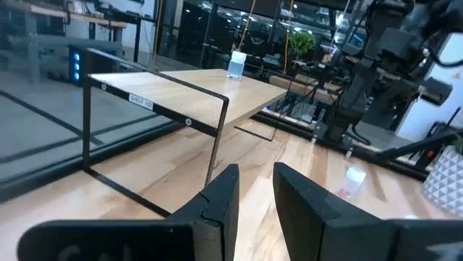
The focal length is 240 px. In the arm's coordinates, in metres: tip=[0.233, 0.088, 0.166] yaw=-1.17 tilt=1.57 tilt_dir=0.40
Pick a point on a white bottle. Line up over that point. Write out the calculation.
White bottle: at (356, 175)
Where the gripper would land: below the image
Offset right in the image ≈ 0.264 m
Offset up in the image ≈ 0.303 m
Image right, in the arm's axes = (cos(yaw), sin(yaw)) = (cos(-1.17), sin(-1.17)) = (0.390, -0.921)
Image up, in the arm's axes = (-sin(yaw), cos(yaw)) = (0.921, 0.390)
Move = offset right × image right + offset up × image up = 0.264 × (0.390, -0.921) + 0.303 × (0.921, 0.390) = (0.382, -0.125) m
Goal = tip + move = (0.233, 0.088) + (0.382, -0.125) = (0.615, -0.037) m
Distance to move = √(0.382² + (-0.125)²) = 0.402 m
Lined up to begin with (within 0.02 m)? 0.402 ≥ 0.02, so no
